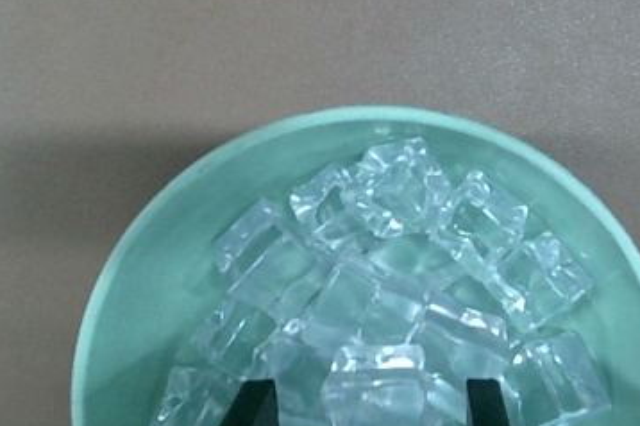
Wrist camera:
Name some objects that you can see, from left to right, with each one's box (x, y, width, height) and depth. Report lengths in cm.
1. clear ice cube: [189, 299, 86, 80]; 17.8 cm
2. clear ice cube: [215, 199, 114, 123]; 17.6 cm
3. clear ice cube: [290, 165, 85, 89]; 17.6 cm
4. clear ice cube: [302, 254, 122, 99]; 17.5 cm
5. clear ice cube: [345, 138, 106, 100]; 17.0 cm
6. clear ice cube: [411, 294, 98, 94]; 17.6 cm
7. clear ice cube: [433, 170, 96, 107]; 17.2 cm
8. clear ice cube: [493, 233, 101, 98]; 17.2 cm

